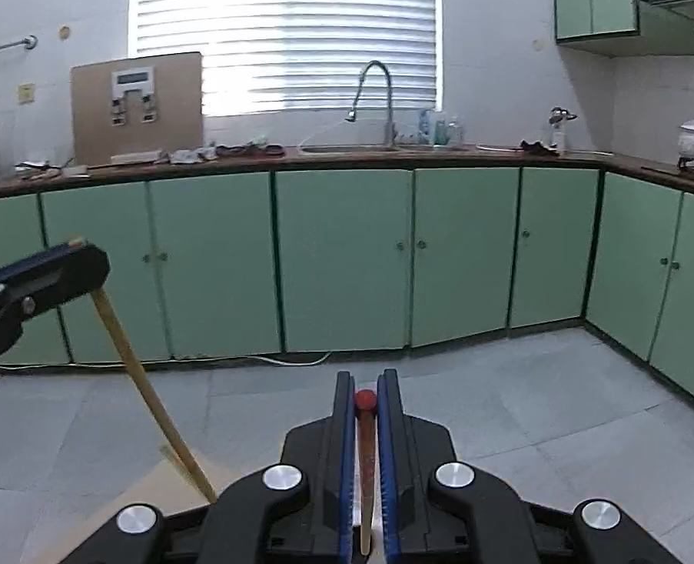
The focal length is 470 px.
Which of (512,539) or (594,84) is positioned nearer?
(512,539)

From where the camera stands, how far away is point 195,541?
6.9 centimetres

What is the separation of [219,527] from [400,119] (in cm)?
222.3

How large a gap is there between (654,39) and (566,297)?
4.173 feet

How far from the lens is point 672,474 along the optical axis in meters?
1.08

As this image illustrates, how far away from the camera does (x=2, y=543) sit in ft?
2.80

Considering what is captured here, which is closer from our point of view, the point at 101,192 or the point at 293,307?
the point at 101,192

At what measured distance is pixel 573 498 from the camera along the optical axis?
3.550 feet

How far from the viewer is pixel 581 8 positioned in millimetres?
1822

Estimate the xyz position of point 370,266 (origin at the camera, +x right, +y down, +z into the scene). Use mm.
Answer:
(83, -55, 1714)

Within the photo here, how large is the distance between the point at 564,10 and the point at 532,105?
0.56m

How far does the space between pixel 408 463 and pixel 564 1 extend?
8.596 ft

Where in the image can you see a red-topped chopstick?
(366,478)

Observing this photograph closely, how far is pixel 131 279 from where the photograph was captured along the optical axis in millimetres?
1585

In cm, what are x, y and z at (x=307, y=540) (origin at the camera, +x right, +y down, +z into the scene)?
(-0.7, 4.2, 6.9)

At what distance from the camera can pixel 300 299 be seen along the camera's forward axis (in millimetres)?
1726

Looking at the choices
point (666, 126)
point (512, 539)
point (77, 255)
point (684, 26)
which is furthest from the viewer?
point (666, 126)

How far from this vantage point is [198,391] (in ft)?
5.33
